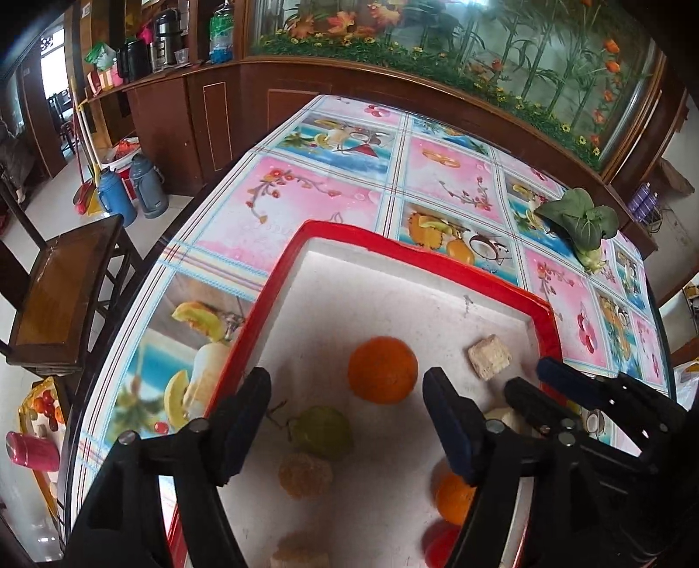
[request] depth of the point at (446, 353)
I need it in cm.
[reply] 16.3
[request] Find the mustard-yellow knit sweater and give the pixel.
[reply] No mustard-yellow knit sweater in view.
[request] I'm trying to tell which is farther from the camera, the point at (247, 116) or the red-rimmed tray at (393, 247).
[reply] point at (247, 116)
[request] Locate any block with one point.
[reply] (489, 363)
[request] Locate an orange with one point.
[reply] (381, 369)
[request] If I drew a straight line from the point at (419, 316) to the point at (534, 246), how long would it be (cm)?
[reply] 19.6
